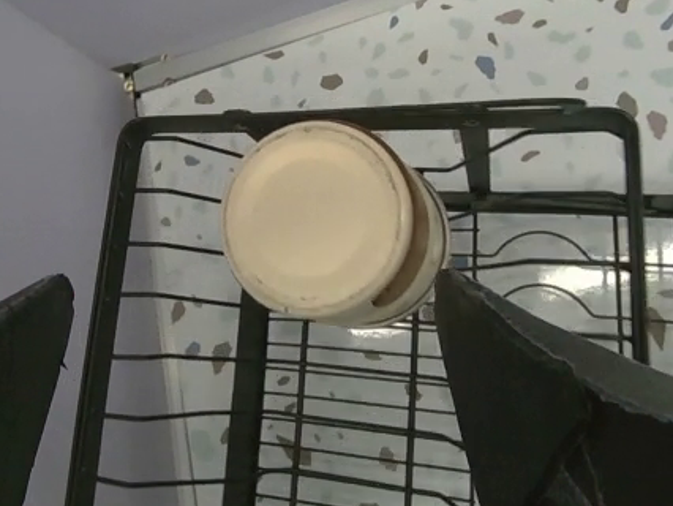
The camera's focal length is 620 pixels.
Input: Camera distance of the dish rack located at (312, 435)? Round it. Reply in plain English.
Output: The dish rack located at (312, 435) sits about 45 centimeters away.
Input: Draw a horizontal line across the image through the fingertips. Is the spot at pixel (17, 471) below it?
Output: Yes.
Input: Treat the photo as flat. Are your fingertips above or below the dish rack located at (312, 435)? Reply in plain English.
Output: In the photo, the fingertips are above the dish rack located at (312, 435).
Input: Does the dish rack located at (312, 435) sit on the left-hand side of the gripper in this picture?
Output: no
